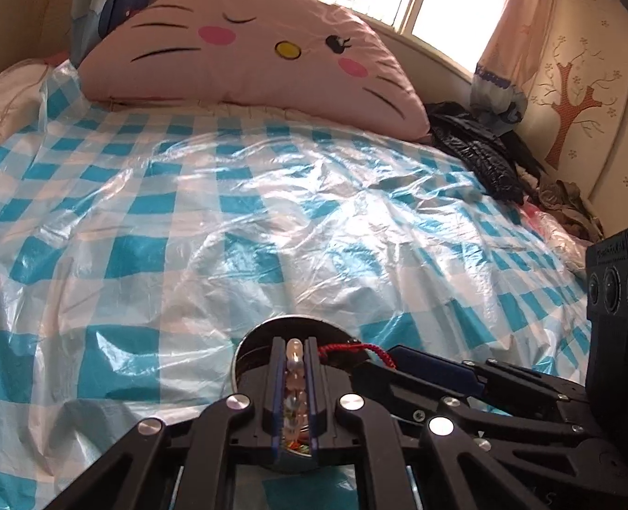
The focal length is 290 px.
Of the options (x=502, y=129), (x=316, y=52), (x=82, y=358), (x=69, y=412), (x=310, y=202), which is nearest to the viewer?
(x=69, y=412)

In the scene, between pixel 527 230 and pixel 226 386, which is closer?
pixel 226 386

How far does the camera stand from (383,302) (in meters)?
0.267

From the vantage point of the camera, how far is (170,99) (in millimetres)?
606

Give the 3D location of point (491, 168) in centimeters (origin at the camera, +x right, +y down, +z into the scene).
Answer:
(58.7, -29.5, 77.9)

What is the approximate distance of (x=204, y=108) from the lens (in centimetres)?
63.6

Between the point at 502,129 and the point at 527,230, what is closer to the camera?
the point at 527,230

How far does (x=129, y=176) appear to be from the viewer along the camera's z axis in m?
0.339

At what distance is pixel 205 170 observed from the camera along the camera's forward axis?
410 millimetres

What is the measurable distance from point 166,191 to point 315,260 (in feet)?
0.699

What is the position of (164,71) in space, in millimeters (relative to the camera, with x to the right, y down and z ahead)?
(-363, -476, 536)

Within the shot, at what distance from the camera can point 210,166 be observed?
1.389 ft

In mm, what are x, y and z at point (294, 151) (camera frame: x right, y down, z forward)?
(-36, -209, 545)

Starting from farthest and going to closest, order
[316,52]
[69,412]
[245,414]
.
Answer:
[316,52] > [69,412] > [245,414]

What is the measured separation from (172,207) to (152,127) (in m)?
0.362

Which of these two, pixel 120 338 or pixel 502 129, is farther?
pixel 502 129

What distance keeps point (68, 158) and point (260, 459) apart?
0.528 metres

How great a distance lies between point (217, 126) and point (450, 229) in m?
0.535

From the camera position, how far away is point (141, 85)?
0.534m

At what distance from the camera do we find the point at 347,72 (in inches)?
27.38

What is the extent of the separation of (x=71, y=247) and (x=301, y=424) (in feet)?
0.840

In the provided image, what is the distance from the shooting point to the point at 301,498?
12.5cm

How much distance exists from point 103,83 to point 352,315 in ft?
2.549
